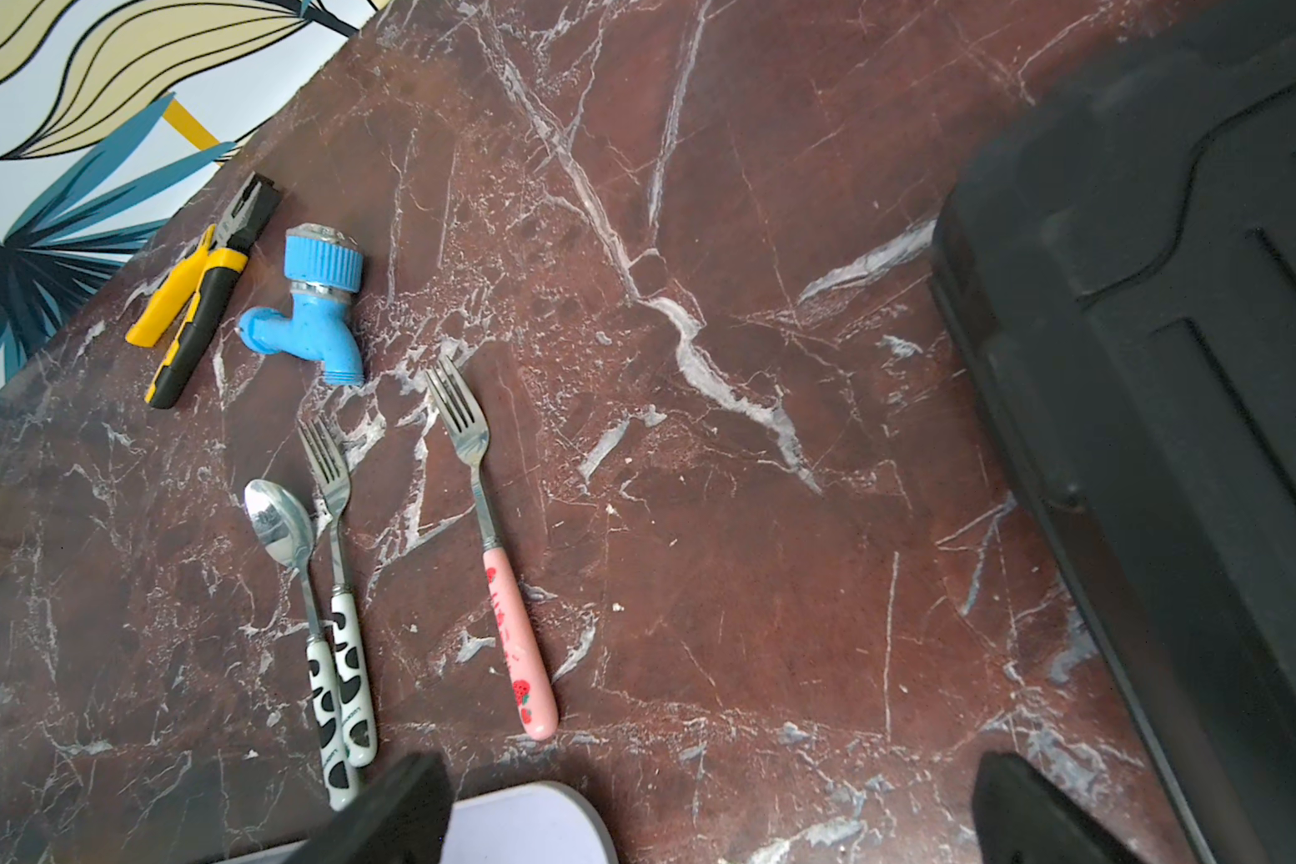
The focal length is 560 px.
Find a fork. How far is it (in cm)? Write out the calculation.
Pixel: (449, 391)
Edges: (443, 356), (549, 735)
Span in pixels = √((549 − 443)² + (735 − 356)²) = 394 px
Actual span ≈ 19.1 cm
Depth = focal length × actual span / span in pixels = 560 × 19.1 / 394 = 27.1 cm
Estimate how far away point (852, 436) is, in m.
0.21
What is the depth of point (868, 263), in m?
0.22
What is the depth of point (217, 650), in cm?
35.7
